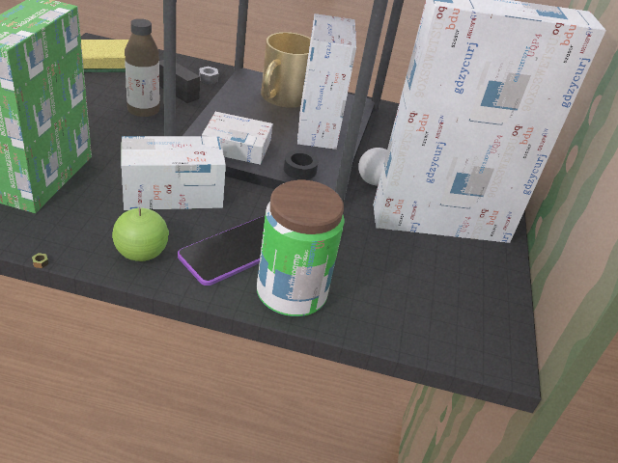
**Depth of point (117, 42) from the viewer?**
115.1 cm

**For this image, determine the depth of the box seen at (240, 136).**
93.7 cm

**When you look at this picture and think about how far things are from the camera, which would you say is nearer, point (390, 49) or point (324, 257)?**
Point (324, 257)

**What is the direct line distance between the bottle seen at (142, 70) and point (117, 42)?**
21.3 cm

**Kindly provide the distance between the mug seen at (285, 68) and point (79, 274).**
48.1 cm

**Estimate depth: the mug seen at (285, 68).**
103.7 cm

